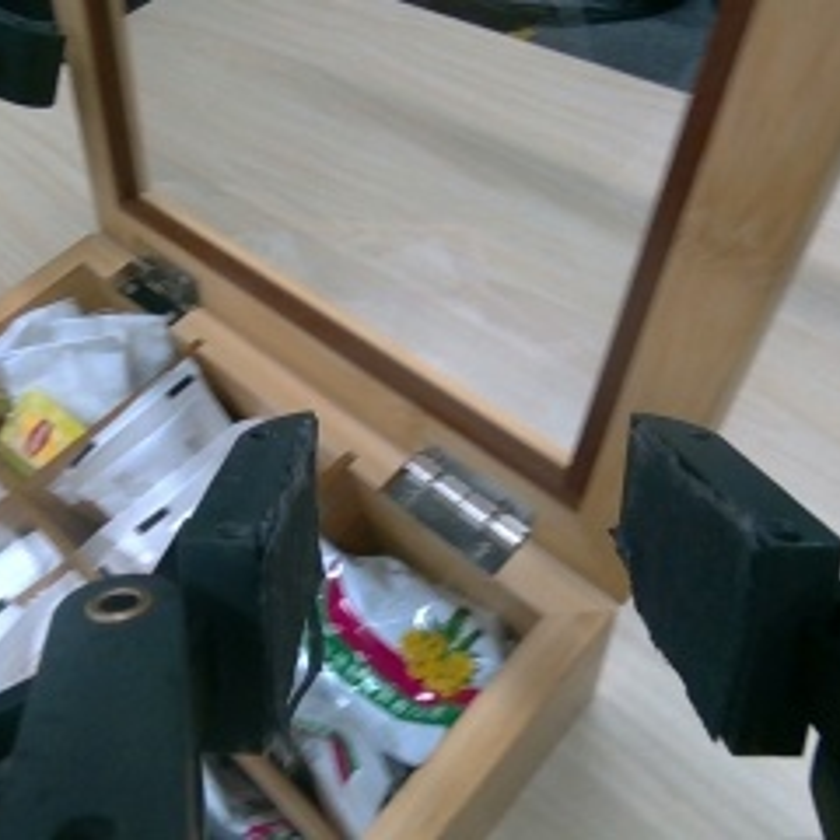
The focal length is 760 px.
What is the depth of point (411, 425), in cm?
20.5
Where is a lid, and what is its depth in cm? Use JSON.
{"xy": [414, 183], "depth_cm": 39.1}
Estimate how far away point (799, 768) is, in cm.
21.9
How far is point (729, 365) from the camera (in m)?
0.132
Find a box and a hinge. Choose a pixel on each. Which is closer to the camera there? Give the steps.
Box: pixel (274, 341), depth: about 23.2 cm
Hinge: pixel (449, 498), depth: about 19.9 cm
Compare the depths: 19.9 < 23.2
Closer: hinge
